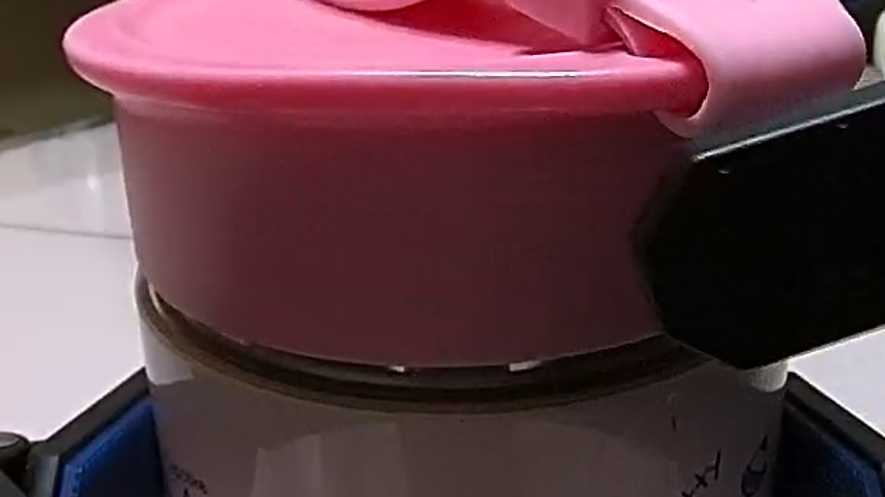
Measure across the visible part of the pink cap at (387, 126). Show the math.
Real span ≈ 6.9 cm
Endpoints: (123, 162), (861, 64)
Apparent span = √((861 − 123)² + (162 − 64)²) = 744 px
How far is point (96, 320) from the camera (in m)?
0.349
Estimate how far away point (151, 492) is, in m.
0.112
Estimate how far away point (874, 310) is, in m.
0.077
